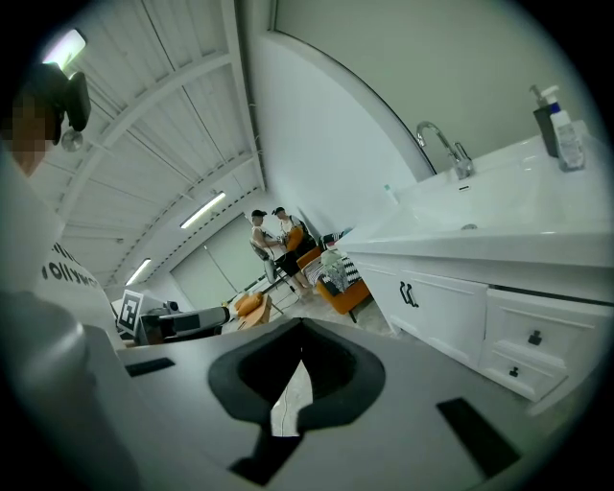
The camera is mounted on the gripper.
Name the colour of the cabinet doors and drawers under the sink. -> They are white.
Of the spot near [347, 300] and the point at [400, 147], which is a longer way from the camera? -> That's the spot near [347, 300].
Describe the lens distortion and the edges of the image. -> The photo has strong fisheye distortion, with dark, blacked-out corners.
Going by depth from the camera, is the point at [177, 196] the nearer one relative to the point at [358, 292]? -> No.
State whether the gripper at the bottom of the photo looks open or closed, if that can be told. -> It can't be told for sure, because no clear pair of separate jaws is visible in the dark opening at the bottom.
